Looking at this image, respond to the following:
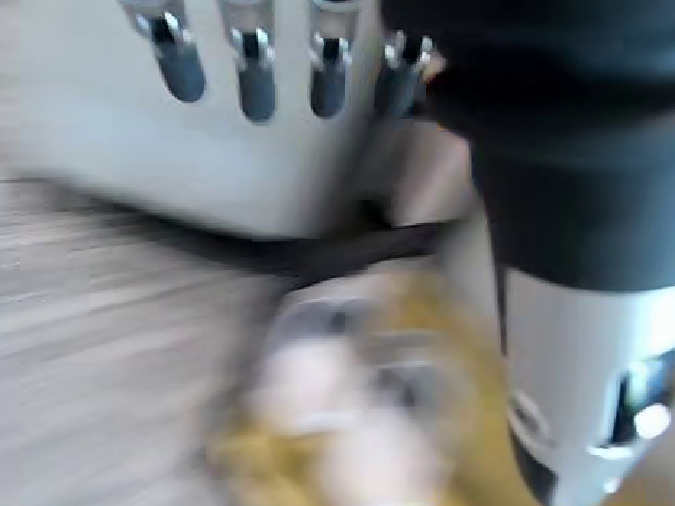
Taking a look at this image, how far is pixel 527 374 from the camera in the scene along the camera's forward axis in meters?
0.119

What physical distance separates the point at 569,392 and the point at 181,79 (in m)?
0.145

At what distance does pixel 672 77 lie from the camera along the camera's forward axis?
0.211 feet

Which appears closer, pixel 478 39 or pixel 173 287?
pixel 478 39

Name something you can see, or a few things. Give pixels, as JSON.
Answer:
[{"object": "pale armchair", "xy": [152, 160]}]

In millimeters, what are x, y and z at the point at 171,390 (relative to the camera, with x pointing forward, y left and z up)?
(796, 302, -250)

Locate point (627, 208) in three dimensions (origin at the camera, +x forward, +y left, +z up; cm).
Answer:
(7.9, -4.7, 0.7)

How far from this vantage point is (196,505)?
66.4cm

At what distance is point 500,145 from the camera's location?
3.14 inches

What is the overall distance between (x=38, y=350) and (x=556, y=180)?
868 millimetres

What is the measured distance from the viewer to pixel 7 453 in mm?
597

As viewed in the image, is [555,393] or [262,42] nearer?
[555,393]

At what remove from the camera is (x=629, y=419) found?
113 millimetres

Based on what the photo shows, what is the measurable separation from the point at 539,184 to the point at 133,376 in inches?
32.92

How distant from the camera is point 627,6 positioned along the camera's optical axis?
5.7cm

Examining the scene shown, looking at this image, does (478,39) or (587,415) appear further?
(587,415)

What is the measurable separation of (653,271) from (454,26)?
56 millimetres

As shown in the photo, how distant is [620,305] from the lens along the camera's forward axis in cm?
9.4
